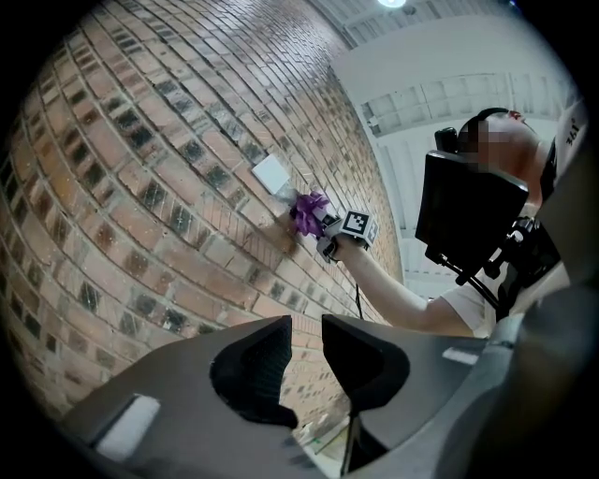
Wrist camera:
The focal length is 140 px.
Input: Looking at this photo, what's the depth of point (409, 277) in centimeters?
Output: around 249.7 cm
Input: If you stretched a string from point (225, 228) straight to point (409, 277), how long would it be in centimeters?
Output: around 339.6 cm
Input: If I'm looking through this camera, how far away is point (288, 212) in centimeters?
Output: around 42.0 cm
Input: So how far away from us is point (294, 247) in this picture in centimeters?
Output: around 43.8 cm
